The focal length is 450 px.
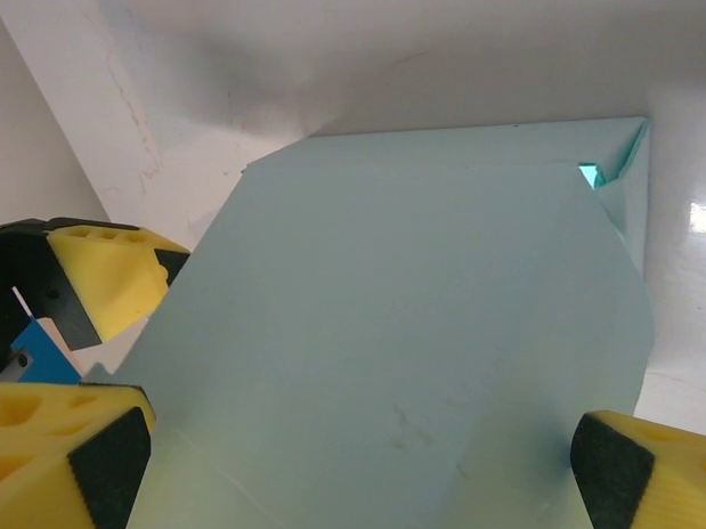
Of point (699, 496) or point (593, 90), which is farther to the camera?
point (593, 90)

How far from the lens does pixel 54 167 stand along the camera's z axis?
0.544m

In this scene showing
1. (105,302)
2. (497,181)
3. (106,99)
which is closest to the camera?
(497,181)

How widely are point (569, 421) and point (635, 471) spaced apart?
29 mm

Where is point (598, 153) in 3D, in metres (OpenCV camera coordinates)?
(0.064, -0.029, 0.117)

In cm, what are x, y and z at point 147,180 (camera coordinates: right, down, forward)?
(-18.5, -7.6, 40.3)

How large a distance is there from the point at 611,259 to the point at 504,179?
35 millimetres

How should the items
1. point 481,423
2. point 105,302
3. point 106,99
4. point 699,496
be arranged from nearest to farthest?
point 699,496, point 481,423, point 105,302, point 106,99

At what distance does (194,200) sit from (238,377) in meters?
0.271

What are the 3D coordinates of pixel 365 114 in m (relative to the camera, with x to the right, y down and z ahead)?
(0.005, -0.064, 0.193)

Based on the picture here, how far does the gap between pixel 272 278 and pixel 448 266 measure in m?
0.055

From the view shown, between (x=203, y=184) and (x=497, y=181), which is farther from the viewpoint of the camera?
(x=203, y=184)

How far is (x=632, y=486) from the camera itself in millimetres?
75

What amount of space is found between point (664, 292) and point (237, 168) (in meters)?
0.237

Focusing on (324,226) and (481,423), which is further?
(324,226)

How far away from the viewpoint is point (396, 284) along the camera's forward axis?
0.116 metres

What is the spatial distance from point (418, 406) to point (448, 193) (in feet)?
0.199

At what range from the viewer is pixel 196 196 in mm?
351

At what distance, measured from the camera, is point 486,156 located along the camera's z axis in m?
0.133

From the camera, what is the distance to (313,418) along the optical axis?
101 millimetres

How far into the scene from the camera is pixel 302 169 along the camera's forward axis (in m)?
0.169

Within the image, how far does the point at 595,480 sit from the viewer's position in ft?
0.279

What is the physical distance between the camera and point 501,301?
0.098 meters
